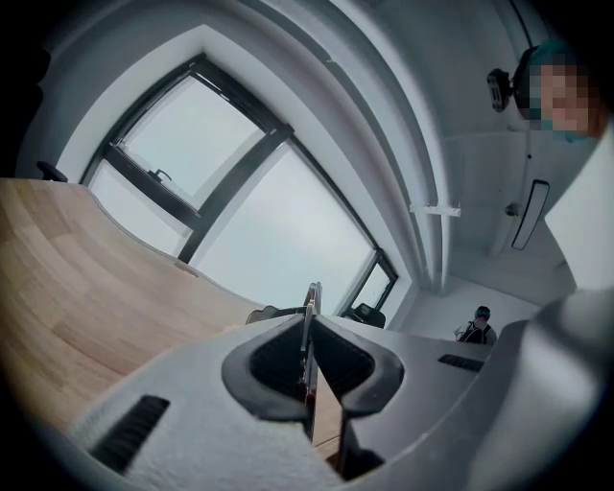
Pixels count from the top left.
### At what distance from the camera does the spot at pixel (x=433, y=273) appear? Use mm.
Approximately 1909 millimetres

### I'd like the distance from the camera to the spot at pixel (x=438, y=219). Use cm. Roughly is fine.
Approximately 133 centimetres

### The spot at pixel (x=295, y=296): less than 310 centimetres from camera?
Yep

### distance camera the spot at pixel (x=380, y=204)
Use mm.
Approximately 1163 millimetres

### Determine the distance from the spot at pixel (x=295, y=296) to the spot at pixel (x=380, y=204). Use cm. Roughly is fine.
Approximately 114 centimetres

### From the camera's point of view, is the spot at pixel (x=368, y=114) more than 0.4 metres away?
Yep

